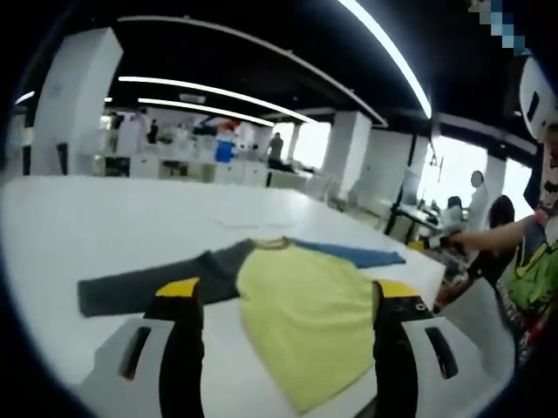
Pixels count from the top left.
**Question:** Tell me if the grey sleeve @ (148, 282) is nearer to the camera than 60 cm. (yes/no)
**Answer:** yes

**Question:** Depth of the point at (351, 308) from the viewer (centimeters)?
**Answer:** 32 cm

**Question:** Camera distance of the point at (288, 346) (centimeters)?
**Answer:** 22 cm

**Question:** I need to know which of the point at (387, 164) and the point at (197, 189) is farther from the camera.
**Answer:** the point at (387, 164)

